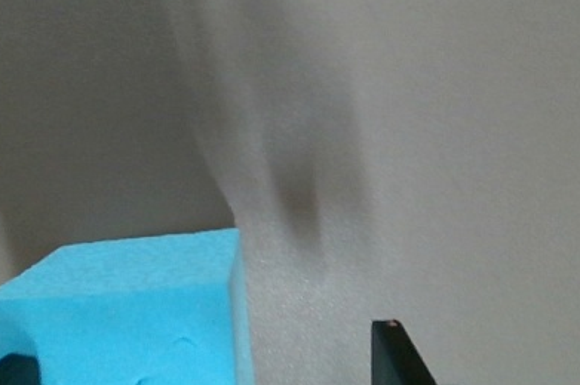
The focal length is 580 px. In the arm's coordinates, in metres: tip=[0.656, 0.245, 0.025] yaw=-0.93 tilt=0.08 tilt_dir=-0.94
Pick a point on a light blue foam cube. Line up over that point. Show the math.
Light blue foam cube: pixel (129, 357)
Going straight down, the gripper lands at: (204, 329)
Gap right in the picture ~ -0.018 m
Gap up in the picture ~ 0.010 m, after correcting for the viewing angle (in raw pixels, the point is below the landing spot)
Picture right, in the arm's axes = (cos(yaw), sin(yaw)) = (cos(-0.93), sin(-0.93)) = (0.598, -0.802)
Picture up, in the arm's axes = (-sin(yaw), cos(yaw)) = (0.802, 0.598)
Move = gap right * picture right + gap up * picture up = -0.018 * (0.598, -0.802) + 0.010 * (0.802, 0.598) = (-0.003, 0.020) m
New position = tip + move = (0.656, 0.245) + (-0.003, 0.020) = (0.653, 0.265) m
Length of the move = sqrt((-0.003)**2 + 0.020**2) = 0.02022 m
Lined up already (within 0.02 m)? 0.02022 >= 0.02, so no
